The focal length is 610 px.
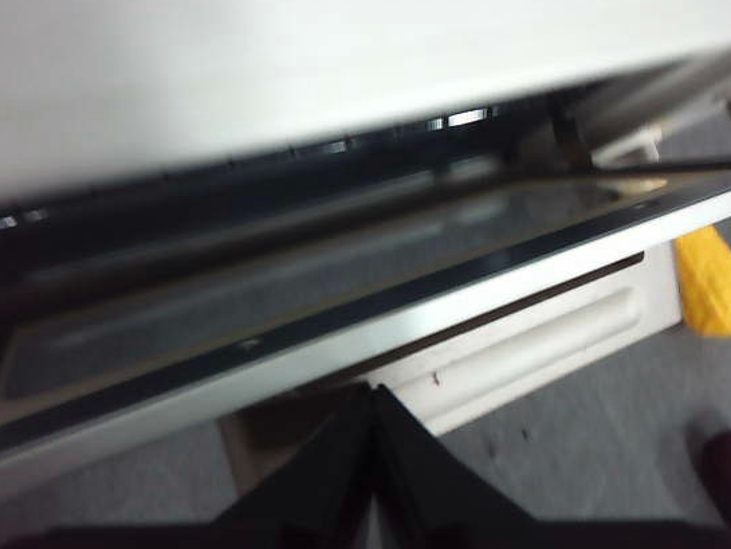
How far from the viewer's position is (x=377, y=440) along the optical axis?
4.30 inches

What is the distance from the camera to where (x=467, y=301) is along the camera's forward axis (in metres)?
0.12

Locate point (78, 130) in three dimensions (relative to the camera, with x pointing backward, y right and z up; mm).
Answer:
(-104, -48, 24)

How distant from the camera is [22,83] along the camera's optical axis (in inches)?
4.00

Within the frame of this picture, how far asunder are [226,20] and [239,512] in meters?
0.09

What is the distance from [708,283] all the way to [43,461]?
0.38m

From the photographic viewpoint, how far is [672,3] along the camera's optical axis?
15.9 centimetres

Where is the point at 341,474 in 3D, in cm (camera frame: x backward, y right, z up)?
(-9.1, -0.4, -3.0)

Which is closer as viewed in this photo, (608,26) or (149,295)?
(608,26)

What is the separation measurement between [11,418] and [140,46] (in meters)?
0.07

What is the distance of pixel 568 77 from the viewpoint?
14.4 centimetres

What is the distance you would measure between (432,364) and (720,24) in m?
0.12

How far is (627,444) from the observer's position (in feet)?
1.23

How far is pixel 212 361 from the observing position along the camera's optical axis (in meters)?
0.11

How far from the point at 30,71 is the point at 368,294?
7.3 cm

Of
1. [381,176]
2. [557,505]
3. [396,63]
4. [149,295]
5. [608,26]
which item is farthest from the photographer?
[557,505]

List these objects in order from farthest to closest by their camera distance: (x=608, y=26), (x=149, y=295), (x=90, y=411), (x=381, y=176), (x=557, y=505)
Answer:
1. (x=557, y=505)
2. (x=381, y=176)
3. (x=149, y=295)
4. (x=608, y=26)
5. (x=90, y=411)

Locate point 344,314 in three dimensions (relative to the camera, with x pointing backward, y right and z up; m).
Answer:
(-0.121, -0.004, -0.008)

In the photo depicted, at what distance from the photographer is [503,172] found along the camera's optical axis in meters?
0.30

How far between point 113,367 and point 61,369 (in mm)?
15

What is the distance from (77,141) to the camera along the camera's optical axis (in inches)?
4.07

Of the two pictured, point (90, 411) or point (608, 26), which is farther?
point (608, 26)

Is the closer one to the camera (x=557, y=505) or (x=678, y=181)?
(x=678, y=181)
